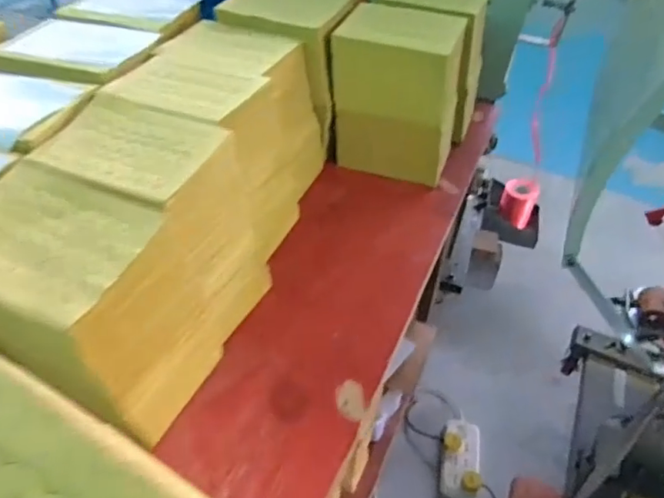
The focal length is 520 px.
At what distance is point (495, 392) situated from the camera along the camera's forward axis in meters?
1.66

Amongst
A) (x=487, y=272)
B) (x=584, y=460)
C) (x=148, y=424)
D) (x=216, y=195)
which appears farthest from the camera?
(x=487, y=272)

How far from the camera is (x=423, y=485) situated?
1308 mm

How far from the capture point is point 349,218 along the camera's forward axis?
0.74 metres

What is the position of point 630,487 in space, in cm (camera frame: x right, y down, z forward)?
(59.5, 47.6, 101.5)

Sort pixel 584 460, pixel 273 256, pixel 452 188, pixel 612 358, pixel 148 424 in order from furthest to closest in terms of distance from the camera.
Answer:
pixel 612 358
pixel 584 460
pixel 452 188
pixel 273 256
pixel 148 424

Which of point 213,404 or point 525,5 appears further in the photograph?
point 525,5

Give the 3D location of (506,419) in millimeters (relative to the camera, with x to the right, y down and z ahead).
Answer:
(512, 501, 1503)

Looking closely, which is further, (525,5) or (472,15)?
(525,5)

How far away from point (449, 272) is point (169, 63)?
3.709 feet

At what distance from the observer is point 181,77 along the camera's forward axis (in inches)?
23.87

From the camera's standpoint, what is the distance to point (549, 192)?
1.71m

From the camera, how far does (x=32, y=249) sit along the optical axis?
0.41 m

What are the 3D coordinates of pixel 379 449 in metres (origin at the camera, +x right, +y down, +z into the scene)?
(0.093, 0.391, 1.008)

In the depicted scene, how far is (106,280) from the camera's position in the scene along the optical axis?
1.282 feet

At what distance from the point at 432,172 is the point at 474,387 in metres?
1.13

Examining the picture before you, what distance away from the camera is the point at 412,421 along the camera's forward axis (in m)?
1.43

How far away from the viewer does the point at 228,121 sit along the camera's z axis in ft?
1.76

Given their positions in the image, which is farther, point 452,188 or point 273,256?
point 452,188

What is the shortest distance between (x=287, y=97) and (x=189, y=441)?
0.41 m

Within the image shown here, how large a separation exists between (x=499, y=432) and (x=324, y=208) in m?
1.05

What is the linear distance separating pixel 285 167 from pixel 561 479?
101.4 centimetres

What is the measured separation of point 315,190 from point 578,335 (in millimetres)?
998
